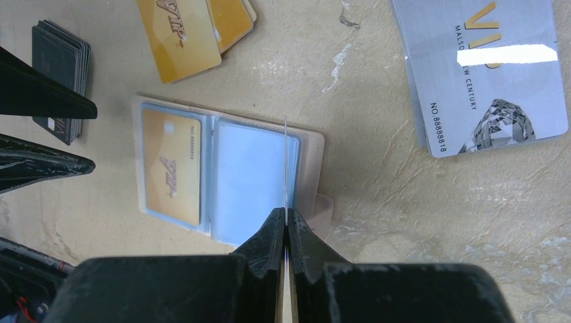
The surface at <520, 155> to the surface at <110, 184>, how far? 31.8 cm
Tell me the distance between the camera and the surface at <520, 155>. 14.5 cm
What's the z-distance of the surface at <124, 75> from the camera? 23.2 cm
